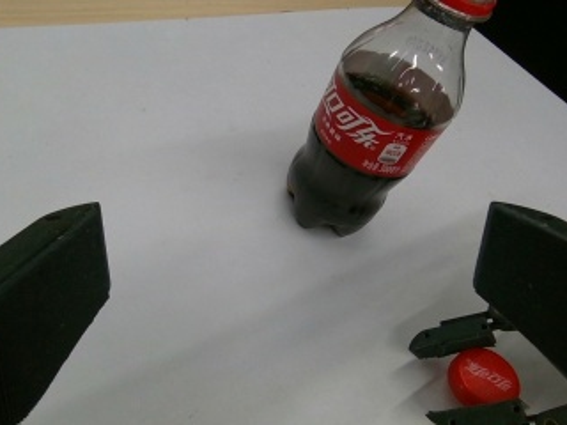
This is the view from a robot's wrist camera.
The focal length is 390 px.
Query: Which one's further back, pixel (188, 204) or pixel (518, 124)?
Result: pixel (518, 124)
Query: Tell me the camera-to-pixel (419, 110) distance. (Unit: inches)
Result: about 6.8 inches
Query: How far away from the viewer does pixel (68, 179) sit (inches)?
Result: about 8.6 inches
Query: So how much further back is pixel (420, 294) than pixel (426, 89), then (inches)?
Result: about 2.9 inches
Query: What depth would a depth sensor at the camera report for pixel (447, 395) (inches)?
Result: about 8.4 inches
